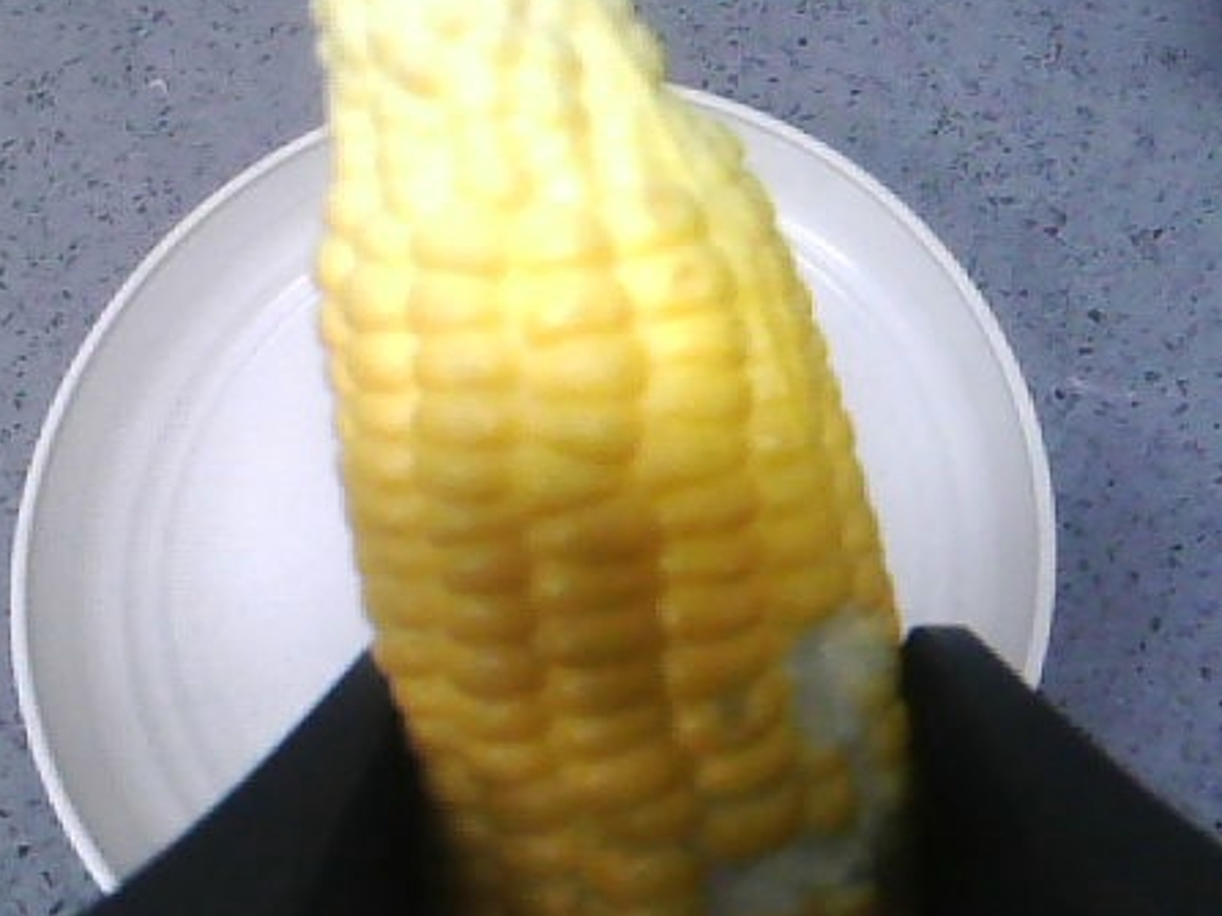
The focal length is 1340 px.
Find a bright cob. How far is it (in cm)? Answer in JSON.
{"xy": [630, 608], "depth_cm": 9.3}
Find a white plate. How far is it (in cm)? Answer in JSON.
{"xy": [187, 600], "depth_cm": 26.2}
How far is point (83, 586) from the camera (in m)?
0.256
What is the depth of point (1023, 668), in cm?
23.0
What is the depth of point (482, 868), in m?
0.079
